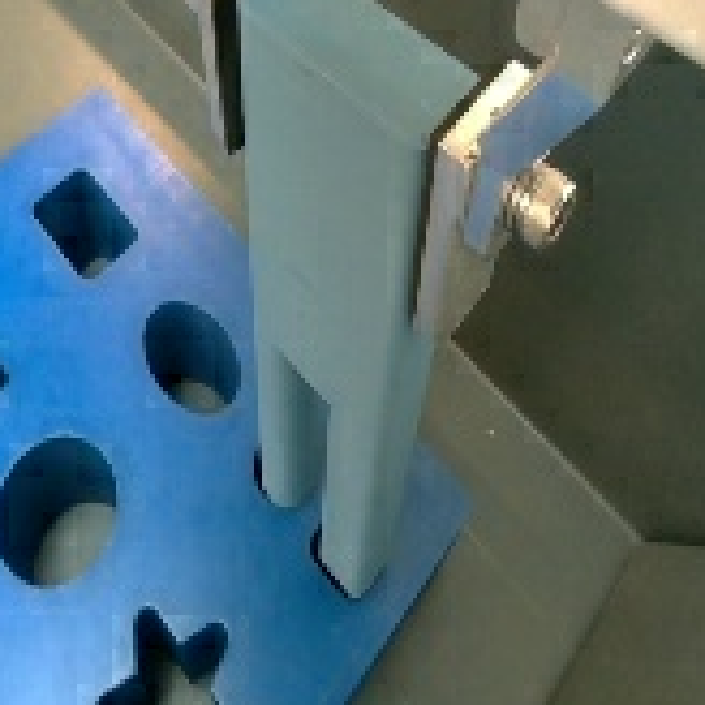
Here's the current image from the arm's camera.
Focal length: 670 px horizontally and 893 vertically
Camera-to-surface at (126, 178) range in millimetres? Digits only.
295
What's the z-distance of the surface at (32, 371) from the camera in millimetres? Digits only.
252
Does the camera see the surface at (113, 148) at a greater distance than the surface at (466, 126)? Reply YES or NO.
YES
